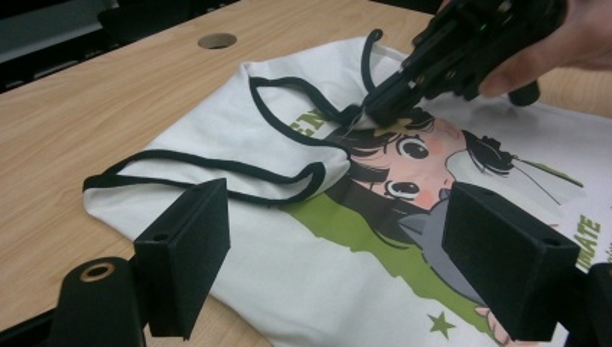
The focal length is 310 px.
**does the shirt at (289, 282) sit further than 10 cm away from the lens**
Yep.

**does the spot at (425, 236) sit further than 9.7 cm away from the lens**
Yep.

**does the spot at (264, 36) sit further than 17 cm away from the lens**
Yep.

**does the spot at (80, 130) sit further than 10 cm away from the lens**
Yep.

